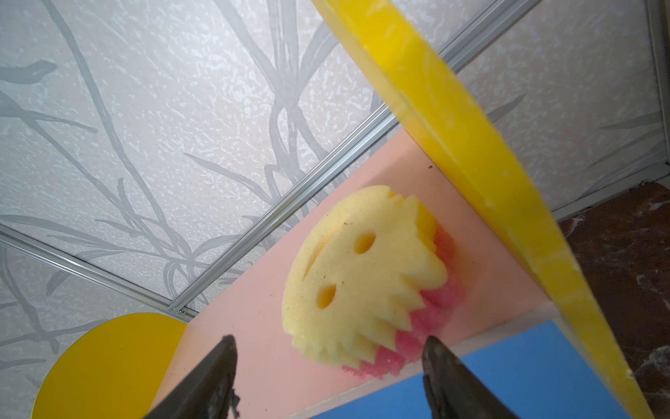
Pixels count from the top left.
> Which lies at the greater depth: pixel (494, 79) or pixel (396, 53)?
pixel (494, 79)
> Could you tell me how far apart pixel (494, 79) and pixel (601, 387) really are? Answer in centimeters. Leave out the unit.
37.2
> Checking: how far is pixel (161, 379) from my camera right now? Answer in centimeters. Leave out the unit.
37.5
> I want to know how far pixel (273, 363) is from the camera. Answer in centimeters. Leave out the unit.
19.5
> What's the depth of pixel (601, 387) in this frame? Answer in centimeters. Leave out the unit.
22.9
> Give an estimate of the distance between pixel (575, 208) and pixel (327, 221). Answer in centimeters. Leave out the unit.
55.3
> Distance between pixel (396, 53) and pixel (161, 379) please
Answer in centimeters. Leave out the unit.
51.1
